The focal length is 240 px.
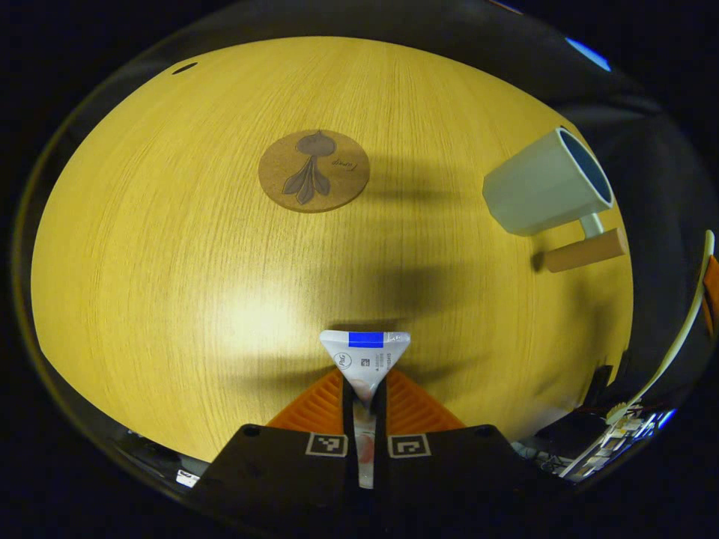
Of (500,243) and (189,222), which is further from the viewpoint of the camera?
(500,243)

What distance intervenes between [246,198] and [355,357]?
143 mm

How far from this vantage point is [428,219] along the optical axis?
0.590 feet

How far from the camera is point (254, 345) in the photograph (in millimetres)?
140

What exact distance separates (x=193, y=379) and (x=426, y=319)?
18.1 centimetres

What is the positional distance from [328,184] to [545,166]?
159mm

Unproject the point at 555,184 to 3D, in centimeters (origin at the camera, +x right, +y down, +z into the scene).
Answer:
(13.1, -6.7, 11.2)

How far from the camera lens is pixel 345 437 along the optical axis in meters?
0.07

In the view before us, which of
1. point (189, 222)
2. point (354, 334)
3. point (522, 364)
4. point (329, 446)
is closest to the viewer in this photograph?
point (329, 446)

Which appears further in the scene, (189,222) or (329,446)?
(189,222)

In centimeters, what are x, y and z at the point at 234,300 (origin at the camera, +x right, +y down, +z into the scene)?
(-8.4, 2.3, 14.3)

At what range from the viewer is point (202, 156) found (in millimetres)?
154

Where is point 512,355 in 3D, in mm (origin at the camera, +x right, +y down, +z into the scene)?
(139, 88, 172)

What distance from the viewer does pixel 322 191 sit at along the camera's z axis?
0.540 ft

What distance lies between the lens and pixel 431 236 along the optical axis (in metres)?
0.18

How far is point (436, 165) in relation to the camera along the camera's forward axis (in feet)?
0.63

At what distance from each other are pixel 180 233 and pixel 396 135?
0.681ft

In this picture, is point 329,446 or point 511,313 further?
point 511,313

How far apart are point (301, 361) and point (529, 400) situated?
9.06 inches

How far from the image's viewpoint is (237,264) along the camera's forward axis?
0.483 ft

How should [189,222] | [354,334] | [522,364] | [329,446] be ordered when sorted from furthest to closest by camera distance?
[522,364]
[189,222]
[354,334]
[329,446]

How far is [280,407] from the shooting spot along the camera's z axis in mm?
135

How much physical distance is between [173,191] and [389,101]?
0.24 metres
